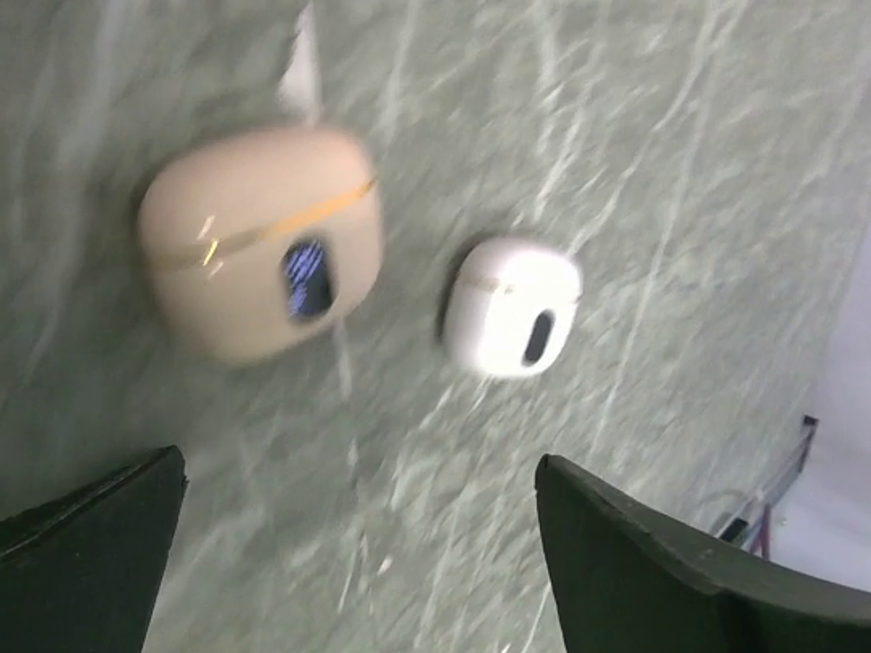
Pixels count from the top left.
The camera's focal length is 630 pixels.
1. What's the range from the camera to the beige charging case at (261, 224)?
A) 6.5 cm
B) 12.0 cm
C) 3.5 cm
B) 12.0 cm
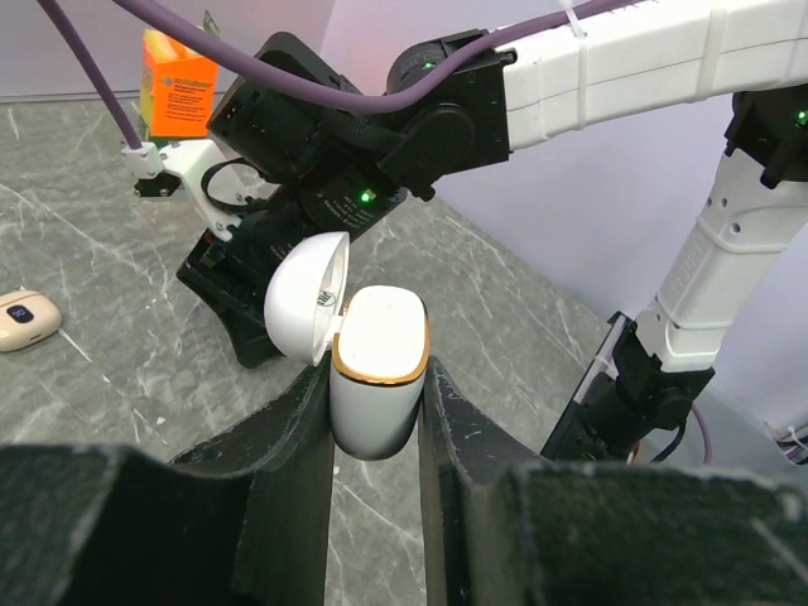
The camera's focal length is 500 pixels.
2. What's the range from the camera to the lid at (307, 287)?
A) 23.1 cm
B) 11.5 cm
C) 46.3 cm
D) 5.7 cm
B) 11.5 cm
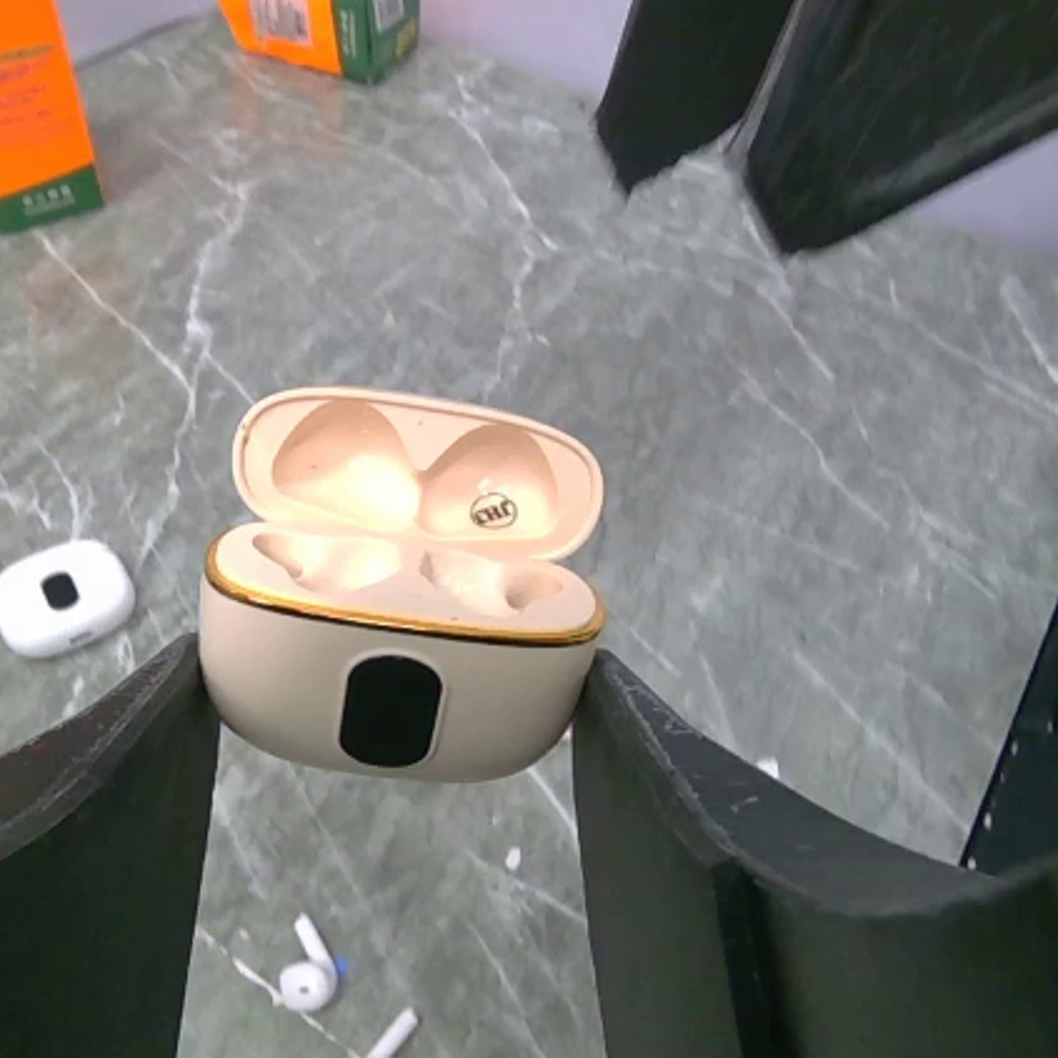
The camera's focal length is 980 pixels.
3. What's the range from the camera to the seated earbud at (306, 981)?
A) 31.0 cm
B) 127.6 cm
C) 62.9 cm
A) 31.0 cm
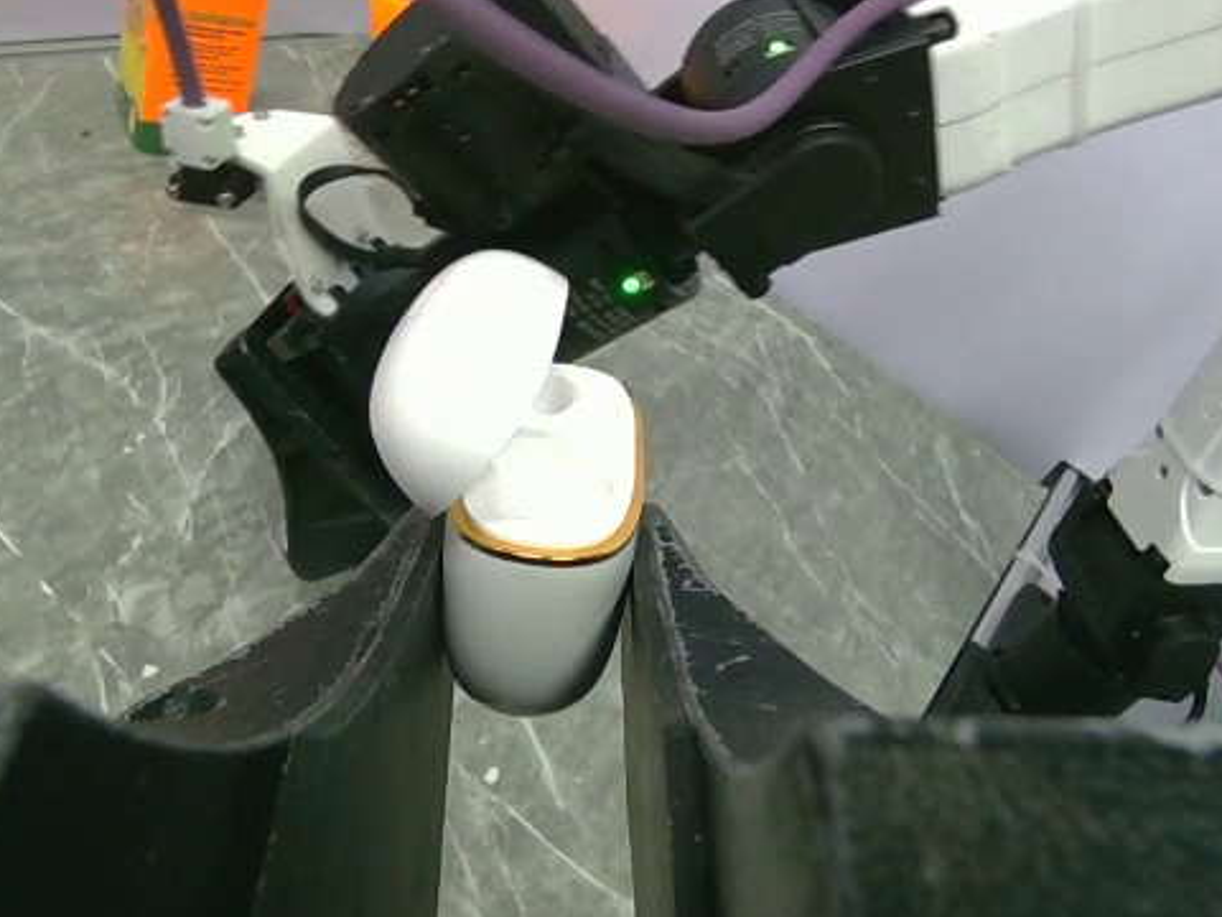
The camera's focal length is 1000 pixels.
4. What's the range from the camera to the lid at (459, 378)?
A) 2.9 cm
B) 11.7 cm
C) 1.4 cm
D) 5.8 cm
B) 11.7 cm
